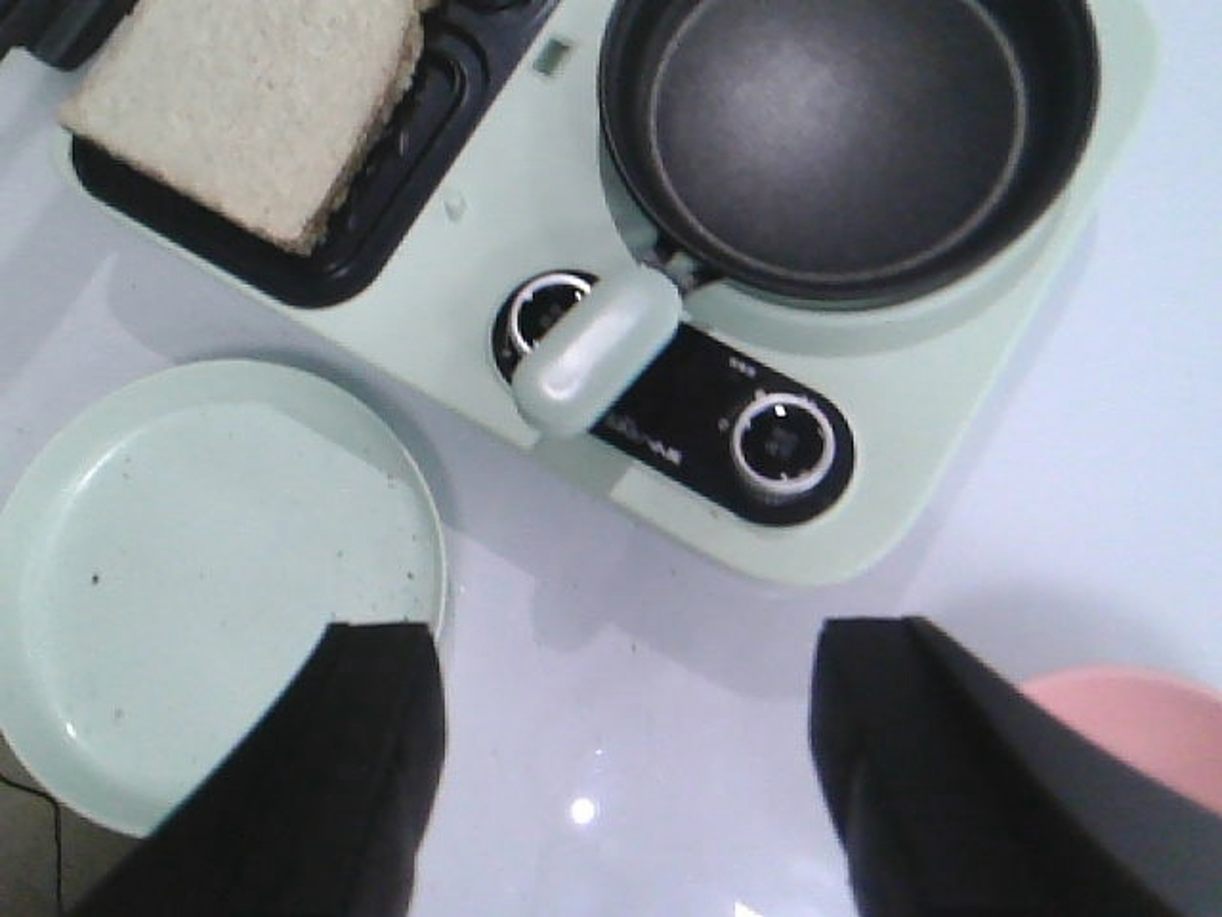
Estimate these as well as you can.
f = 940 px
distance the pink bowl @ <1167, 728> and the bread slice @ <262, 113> Just about 37.7 cm.
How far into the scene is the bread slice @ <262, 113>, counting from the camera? Close to 34.3 cm.
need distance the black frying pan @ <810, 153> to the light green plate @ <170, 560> Just about 29.5 cm.
